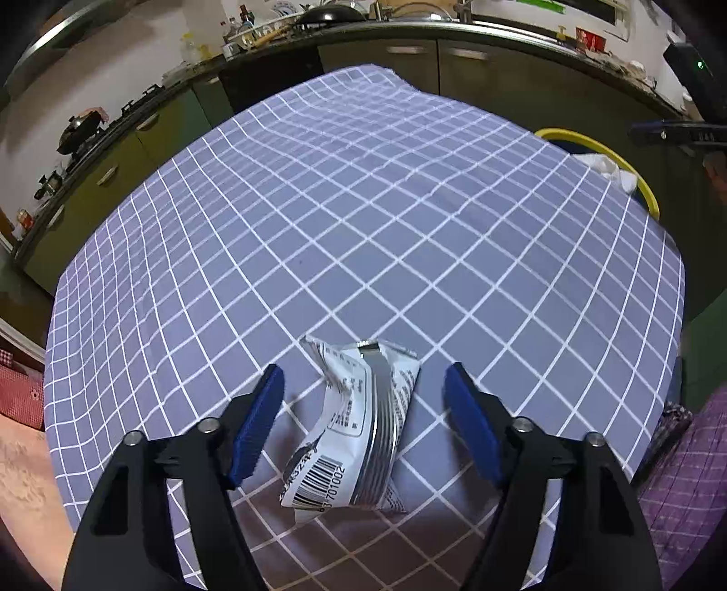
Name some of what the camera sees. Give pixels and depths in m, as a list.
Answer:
- checked tablecloth [341, 218]: 0.201 m
- crumpled snack wrapper [352, 432]: 0.087 m

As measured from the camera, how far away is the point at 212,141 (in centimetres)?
31.0

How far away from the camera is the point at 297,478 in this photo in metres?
0.075

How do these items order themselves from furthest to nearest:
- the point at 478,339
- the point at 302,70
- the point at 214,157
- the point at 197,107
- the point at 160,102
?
1. the point at 197,107
2. the point at 160,102
3. the point at 302,70
4. the point at 214,157
5. the point at 478,339

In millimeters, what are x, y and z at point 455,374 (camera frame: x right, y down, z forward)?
(39, 30, 106)

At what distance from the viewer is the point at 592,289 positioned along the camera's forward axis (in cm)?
14.0

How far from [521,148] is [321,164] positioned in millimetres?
208

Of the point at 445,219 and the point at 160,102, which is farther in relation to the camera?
the point at 160,102

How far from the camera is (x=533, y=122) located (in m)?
0.546

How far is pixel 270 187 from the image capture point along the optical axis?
240 mm

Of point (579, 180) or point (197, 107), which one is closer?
point (579, 180)

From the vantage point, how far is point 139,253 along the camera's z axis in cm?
23.8

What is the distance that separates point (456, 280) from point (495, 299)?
1.05 inches

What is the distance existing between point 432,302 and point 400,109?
0.911 ft

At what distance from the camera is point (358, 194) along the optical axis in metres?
0.212

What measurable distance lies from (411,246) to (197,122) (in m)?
1.636

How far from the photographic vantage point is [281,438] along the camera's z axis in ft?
0.428

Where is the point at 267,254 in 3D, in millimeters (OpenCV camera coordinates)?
(-68, -33, 196)
